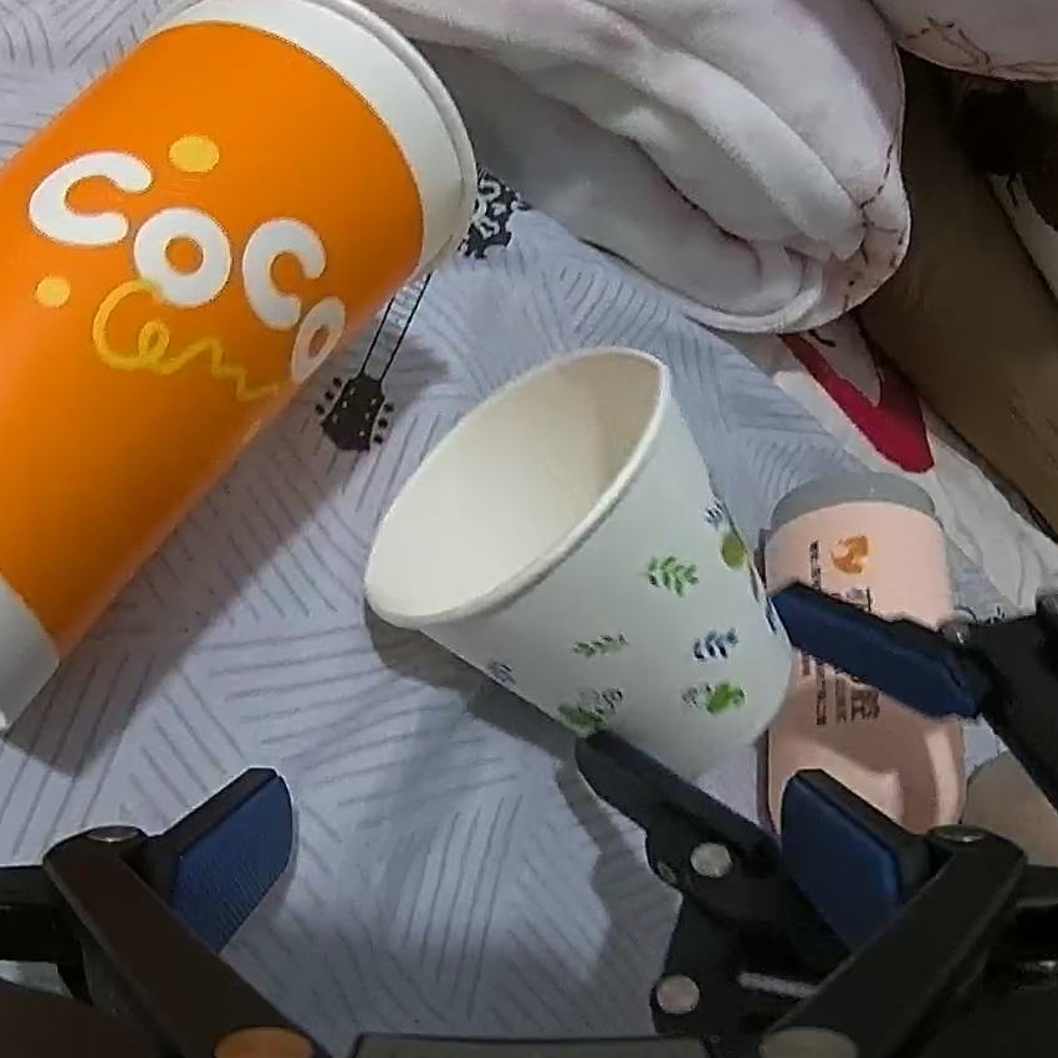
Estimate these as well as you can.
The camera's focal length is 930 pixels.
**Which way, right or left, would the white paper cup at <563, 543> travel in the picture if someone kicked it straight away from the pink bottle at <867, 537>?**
Left

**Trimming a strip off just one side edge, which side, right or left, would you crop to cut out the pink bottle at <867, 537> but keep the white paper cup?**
Right

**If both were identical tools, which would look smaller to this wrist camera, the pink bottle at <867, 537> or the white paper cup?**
The pink bottle

